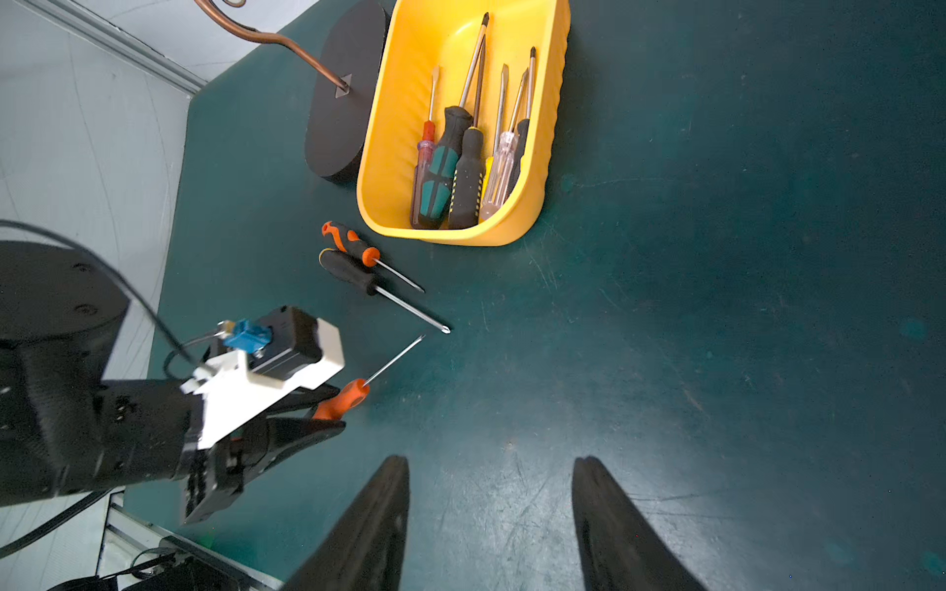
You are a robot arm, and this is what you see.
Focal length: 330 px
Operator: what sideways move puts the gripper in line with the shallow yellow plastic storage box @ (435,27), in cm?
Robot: 4.5 to the left
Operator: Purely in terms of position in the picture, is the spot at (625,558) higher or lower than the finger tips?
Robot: lower
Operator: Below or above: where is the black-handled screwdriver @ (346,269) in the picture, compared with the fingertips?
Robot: above
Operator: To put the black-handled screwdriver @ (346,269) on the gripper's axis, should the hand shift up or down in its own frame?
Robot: down
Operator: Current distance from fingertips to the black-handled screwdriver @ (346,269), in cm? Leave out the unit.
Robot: 29.9
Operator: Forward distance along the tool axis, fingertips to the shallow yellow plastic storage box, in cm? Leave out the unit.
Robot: 35.5
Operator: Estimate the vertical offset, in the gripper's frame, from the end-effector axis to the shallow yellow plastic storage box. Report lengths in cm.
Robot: 16.2 up
